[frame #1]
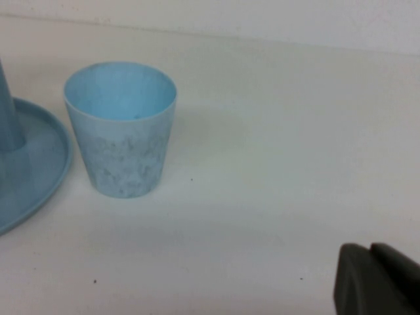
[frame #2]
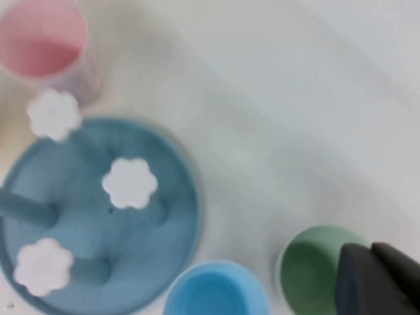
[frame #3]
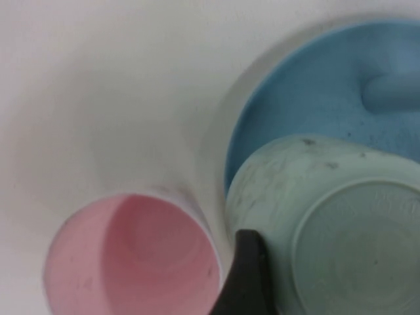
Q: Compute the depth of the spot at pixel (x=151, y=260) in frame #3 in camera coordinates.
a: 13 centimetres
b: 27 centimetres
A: b
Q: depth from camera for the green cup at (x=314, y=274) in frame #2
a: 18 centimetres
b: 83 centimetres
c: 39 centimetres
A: c
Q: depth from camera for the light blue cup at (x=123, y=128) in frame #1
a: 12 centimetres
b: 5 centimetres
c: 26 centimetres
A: c
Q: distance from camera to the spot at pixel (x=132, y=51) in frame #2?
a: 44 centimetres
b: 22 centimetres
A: a
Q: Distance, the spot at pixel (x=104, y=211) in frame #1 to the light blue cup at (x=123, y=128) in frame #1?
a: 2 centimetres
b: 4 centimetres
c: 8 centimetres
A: c
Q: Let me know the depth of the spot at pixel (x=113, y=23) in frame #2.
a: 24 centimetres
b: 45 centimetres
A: b
